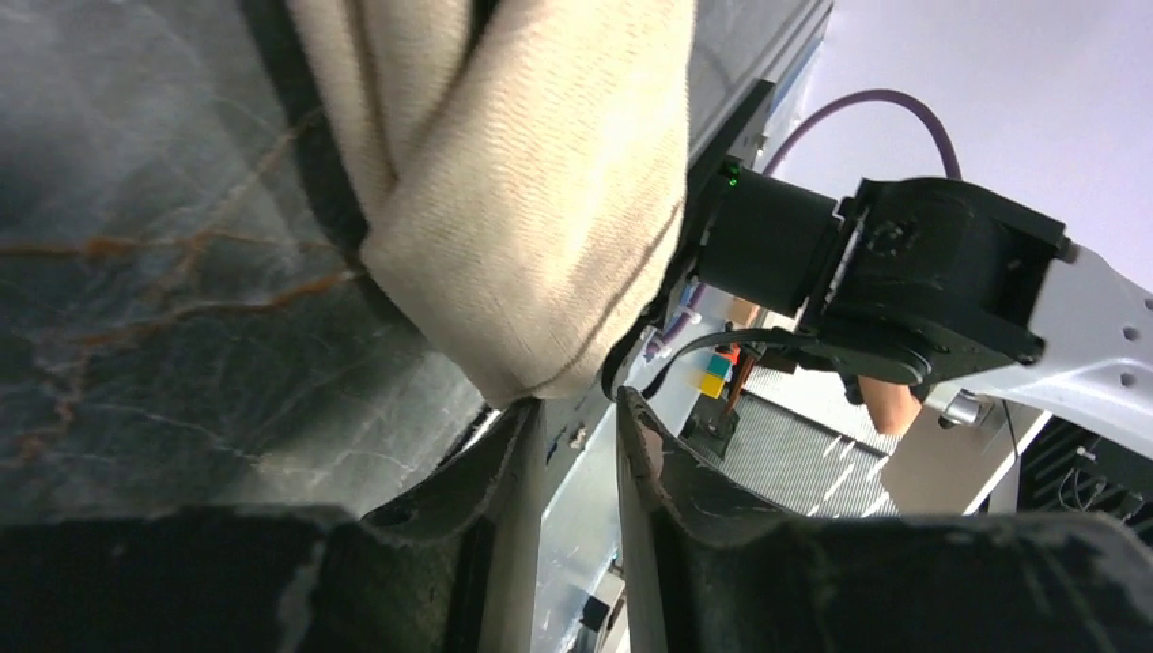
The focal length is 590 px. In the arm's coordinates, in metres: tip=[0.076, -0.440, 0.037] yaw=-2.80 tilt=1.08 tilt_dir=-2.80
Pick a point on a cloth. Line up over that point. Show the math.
Cloth: pixel (510, 123)
Spot straight below the gripper: (479, 357)
Gap right in the picture ≈ -0.010 m (measured in the arm's xy plane; from this camera angle, the point appears right of the landing spot)
Gap up in the picture ≈ 0.082 m
Picture right, in the arm's axes = (cos(yaw), sin(yaw)) = (cos(-2.80), sin(-2.80)) = (-0.942, -0.335)
Picture up, in the arm's axes = (-sin(yaw), cos(yaw)) = (0.335, -0.942)
Move = gap right * picture right + gap up * picture up = -0.010 * (-0.942, -0.335) + 0.082 * (0.335, -0.942) = (0.037, -0.074) m
New position = tip + move = (0.076, -0.440) + (0.037, -0.074) = (0.113, -0.514) m
Length of the move = sqrt(0.037^2 + (-0.074)^2) = 0.083 m
Lined up before moving (within 0.02 m)? 0.083 >= 0.02, so no
